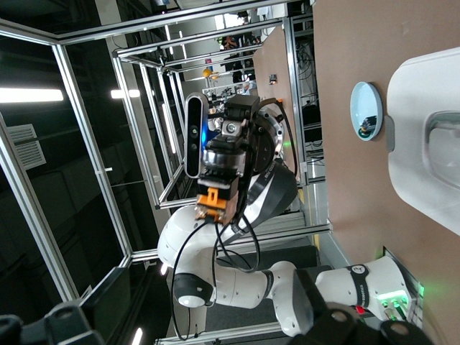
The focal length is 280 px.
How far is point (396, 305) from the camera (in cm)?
81.2
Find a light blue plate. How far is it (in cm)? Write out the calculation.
Location: (366, 100)
Opposite edges: (364, 81), (368, 140)
Span in pixels = √((368 − 364)² + (140 − 81)²) = 59 px
Real span ≈ 18.0 cm
Depth = focal length × real span ÷ span in pixels = 280 × 18.0 ÷ 59 = 85.4 cm
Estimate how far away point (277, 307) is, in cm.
77.6
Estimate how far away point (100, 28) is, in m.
1.277
